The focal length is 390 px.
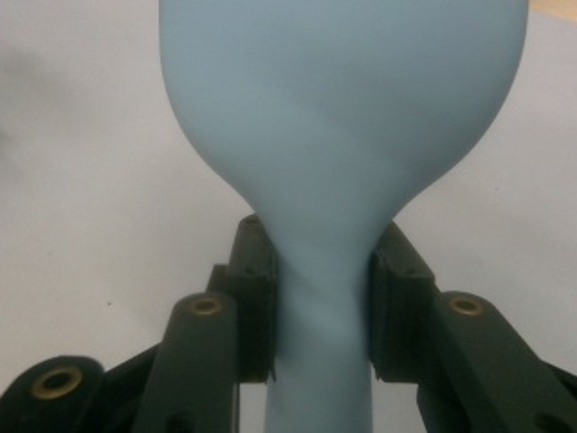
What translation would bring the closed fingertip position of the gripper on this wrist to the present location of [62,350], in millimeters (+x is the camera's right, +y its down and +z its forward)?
(-116, 59, 73)

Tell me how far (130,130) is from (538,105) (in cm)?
26.7

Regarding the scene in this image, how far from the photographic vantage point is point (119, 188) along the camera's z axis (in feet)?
0.777

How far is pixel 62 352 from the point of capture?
18.5 centimetres

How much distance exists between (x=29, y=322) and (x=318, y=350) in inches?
7.23

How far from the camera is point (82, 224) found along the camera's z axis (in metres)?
0.224

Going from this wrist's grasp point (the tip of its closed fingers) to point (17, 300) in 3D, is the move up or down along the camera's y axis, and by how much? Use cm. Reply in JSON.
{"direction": "down", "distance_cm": 3.8}

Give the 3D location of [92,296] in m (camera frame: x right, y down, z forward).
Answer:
(-0.102, 0.042, 0.200)

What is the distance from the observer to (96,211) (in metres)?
0.229

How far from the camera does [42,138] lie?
264mm

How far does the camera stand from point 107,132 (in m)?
0.263

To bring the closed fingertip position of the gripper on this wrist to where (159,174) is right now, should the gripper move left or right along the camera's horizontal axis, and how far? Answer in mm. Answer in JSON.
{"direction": "left", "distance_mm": 86}

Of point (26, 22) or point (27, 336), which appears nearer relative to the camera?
point (27, 336)

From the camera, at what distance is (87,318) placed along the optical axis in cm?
19.4

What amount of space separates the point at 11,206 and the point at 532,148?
316 millimetres

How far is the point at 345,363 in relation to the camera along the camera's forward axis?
3.00 inches

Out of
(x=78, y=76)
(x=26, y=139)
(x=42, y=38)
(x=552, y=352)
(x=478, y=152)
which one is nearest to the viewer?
(x=552, y=352)

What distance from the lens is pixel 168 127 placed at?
0.262m

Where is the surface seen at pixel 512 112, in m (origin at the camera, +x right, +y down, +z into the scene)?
(0.142, -0.066, 0.250)

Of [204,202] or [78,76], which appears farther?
[78,76]

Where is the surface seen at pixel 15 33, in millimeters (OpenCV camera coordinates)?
(-238, -159, 333)

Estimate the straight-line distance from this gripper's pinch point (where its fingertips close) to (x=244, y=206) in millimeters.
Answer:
117

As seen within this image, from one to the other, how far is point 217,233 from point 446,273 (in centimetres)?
12.0

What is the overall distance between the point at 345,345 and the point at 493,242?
6.23 inches

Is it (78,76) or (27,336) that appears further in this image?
(78,76)

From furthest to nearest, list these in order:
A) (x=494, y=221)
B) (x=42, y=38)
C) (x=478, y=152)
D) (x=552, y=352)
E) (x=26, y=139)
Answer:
1. (x=42, y=38)
2. (x=26, y=139)
3. (x=478, y=152)
4. (x=494, y=221)
5. (x=552, y=352)

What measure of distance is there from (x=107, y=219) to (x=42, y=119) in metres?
0.110
